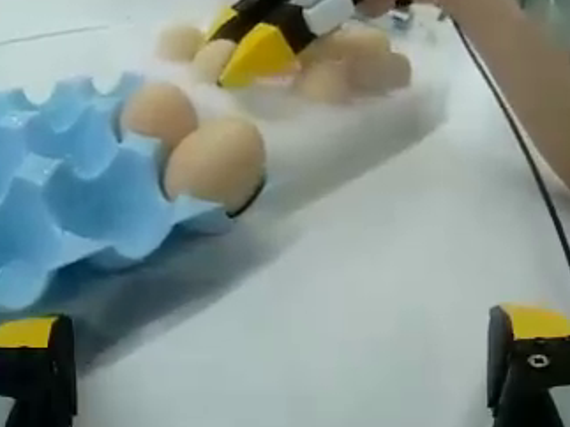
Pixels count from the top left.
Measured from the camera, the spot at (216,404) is 12 centimetres away.
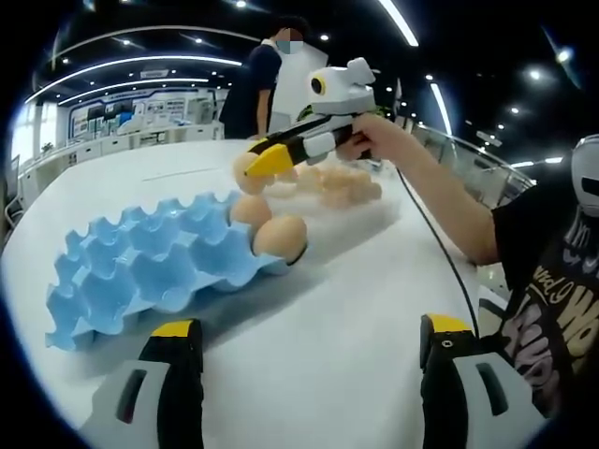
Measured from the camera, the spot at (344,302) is 16 centimetres away.
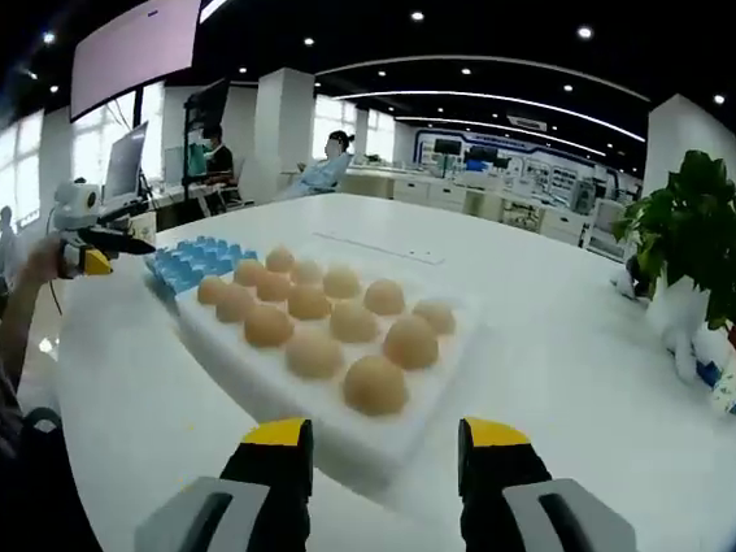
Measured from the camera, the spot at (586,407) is 18 centimetres away.
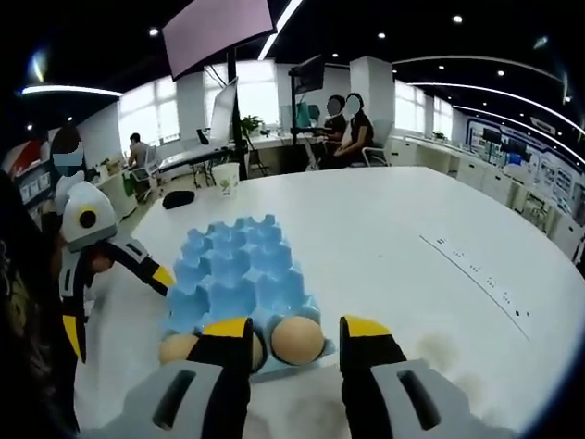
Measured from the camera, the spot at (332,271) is 24 centimetres away.
